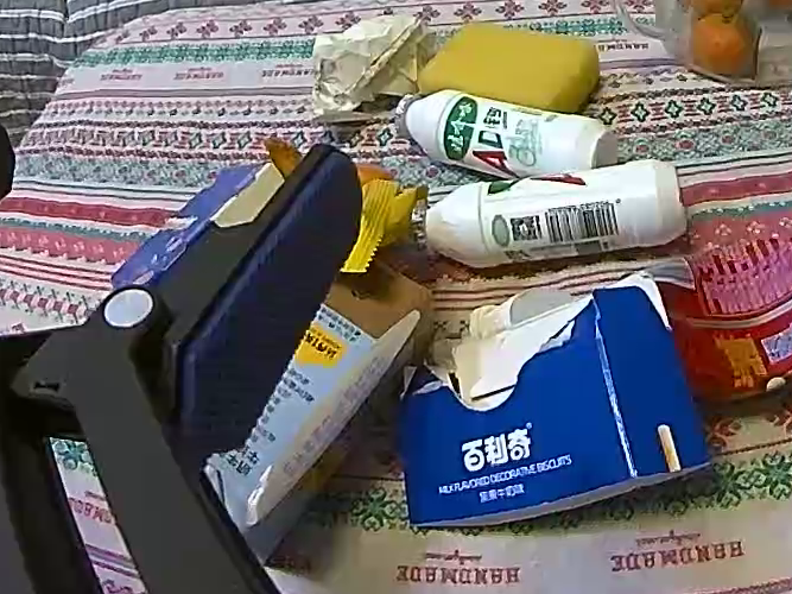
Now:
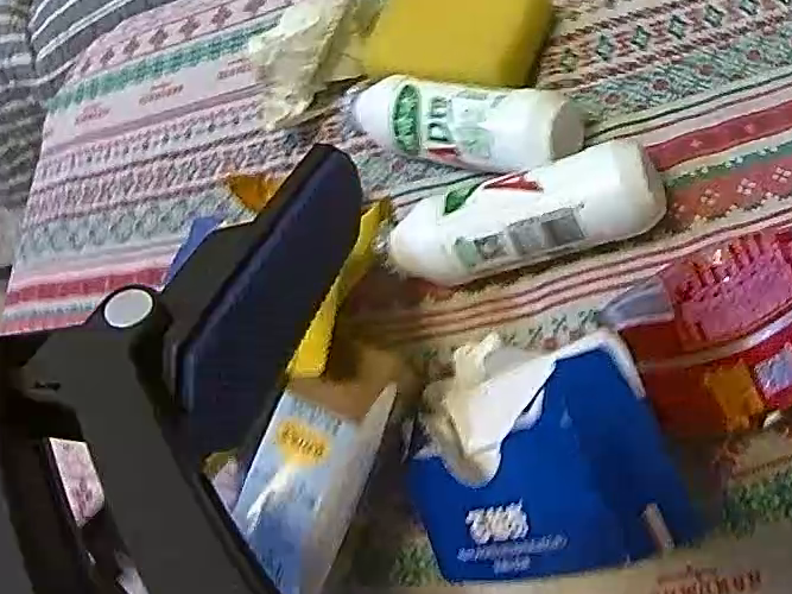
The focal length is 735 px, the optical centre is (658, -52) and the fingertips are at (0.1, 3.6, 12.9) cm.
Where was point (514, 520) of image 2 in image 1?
[516, 444]
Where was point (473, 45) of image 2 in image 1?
[528, 82]
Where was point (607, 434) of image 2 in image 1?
[631, 359]
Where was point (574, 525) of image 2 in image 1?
[581, 445]
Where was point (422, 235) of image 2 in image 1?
[459, 213]
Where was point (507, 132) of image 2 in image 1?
[555, 145]
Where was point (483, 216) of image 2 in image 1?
[524, 201]
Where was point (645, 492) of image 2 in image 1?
[660, 413]
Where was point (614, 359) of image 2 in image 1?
[648, 296]
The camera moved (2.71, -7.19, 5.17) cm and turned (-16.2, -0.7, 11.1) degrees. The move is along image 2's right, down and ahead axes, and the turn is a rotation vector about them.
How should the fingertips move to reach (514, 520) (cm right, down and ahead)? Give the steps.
In image 1: (516, 444)
Lens distortion: too large to triangulate
Depth by eye ≈ 16.6 cm
Right of the camera ≈ -4.3 cm
Down from the camera ≈ 17.0 cm
From the fingertips = (right, down, depth) − fingertips = (-4.3, 17.0, 16.6) − (0.1, 3.6, 12.9) = (-4.4, 13.4, 3.7) cm
Is that point where the fingertips would close? no
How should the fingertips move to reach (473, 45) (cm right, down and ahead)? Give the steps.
In image 1: (528, 82)
Lens distortion: small
Without the rotation = (528, 82) rotated by (16.2, 0.7, -11.1) degrees = (547, -105)
Disparity in y = -105 − 45 = -150 px
Pixels from centre = -105 − (-52) = -53 px
Depth = (focal length × move down − pixels from centre × move ahead) / disparity = (735 × (-7.19) − (-53) × 5.17) / (-150) = (-5284.65 − (-274.01)) / (-150) = -5010.64 / (-150) = 33.4 cm
Right of the camera ≈ -8.7 cm
Down from the camera ≈ 4.6 cm
From the fingertips = (right, down, depth) − fingertips = (-8.7, 4.6, 33.4) − (0.1, 3.6, 12.9) = (-8.8, 1.0, 20.5) cm
Is that point where the fingertips would close? no
